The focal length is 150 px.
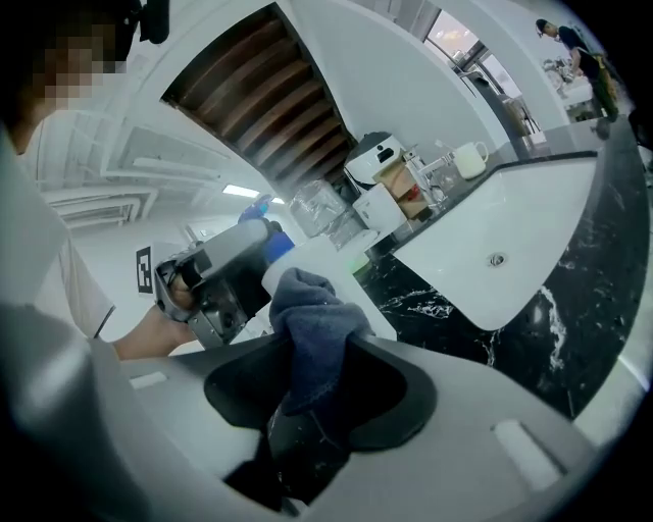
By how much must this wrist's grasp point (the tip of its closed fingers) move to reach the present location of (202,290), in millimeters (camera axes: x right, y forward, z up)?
(-125, 34, 17)

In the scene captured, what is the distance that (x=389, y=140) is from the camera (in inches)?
42.97

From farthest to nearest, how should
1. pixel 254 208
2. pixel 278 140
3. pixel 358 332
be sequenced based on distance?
pixel 278 140 → pixel 254 208 → pixel 358 332

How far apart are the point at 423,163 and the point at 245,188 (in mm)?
3170

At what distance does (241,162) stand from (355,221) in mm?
2188

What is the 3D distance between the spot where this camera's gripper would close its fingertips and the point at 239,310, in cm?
11.4

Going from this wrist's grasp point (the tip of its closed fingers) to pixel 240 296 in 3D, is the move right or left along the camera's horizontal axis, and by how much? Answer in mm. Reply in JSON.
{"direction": "left", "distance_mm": 92}

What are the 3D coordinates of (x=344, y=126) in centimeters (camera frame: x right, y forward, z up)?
(27.3, 167.8, 171.9)

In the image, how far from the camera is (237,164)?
6.926 feet

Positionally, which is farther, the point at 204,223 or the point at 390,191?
the point at 204,223

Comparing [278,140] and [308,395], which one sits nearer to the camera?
[308,395]

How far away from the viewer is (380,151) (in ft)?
3.65

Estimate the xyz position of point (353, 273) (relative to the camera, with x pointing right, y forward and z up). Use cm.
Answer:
(7.7, 39.5, -4.5)

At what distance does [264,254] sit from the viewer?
0.462 ft

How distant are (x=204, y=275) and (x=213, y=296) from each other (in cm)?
4.5

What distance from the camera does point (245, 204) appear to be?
140.00 inches

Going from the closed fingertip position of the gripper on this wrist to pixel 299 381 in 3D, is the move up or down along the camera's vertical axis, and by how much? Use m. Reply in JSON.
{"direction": "down", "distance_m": 0.030}

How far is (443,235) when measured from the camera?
0.895 ft

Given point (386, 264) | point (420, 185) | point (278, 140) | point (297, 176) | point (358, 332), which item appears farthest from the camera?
point (297, 176)

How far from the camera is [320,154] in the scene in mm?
1947

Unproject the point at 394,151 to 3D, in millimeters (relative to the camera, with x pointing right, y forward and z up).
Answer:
(604, 1103, 902)

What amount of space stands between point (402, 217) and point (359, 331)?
1.09 meters

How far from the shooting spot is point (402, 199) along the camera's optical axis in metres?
0.99

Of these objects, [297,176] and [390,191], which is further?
[297,176]

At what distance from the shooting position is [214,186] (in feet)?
6.73

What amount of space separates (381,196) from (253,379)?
3.624 ft

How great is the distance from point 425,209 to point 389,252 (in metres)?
0.21
